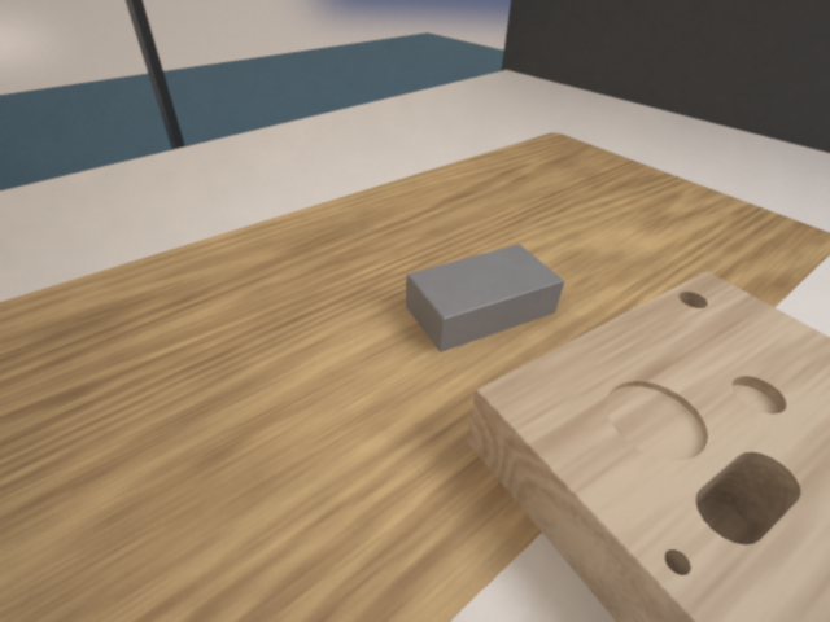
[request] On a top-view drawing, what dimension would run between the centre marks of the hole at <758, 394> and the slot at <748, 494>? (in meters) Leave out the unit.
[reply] 0.06
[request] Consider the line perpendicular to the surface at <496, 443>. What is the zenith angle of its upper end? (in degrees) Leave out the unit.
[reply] 90
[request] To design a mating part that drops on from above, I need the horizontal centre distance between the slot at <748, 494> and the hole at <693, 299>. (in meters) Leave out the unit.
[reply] 0.12
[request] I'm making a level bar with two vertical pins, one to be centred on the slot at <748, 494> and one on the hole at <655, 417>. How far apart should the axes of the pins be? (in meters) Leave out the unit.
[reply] 0.04
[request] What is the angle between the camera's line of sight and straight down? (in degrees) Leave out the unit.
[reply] 50
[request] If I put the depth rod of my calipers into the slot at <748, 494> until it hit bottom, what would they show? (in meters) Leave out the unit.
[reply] 0.04
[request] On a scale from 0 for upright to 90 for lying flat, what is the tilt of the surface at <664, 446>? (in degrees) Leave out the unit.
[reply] 90
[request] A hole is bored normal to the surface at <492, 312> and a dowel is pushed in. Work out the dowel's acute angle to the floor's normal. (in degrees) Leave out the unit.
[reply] 90
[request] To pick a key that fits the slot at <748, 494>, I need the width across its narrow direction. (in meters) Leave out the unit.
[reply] 0.02
